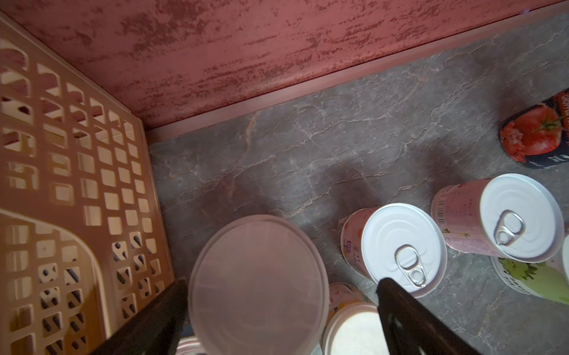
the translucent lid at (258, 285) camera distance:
3.6 inches
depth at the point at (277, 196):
9.7 inches
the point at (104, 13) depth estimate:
5.9 inches
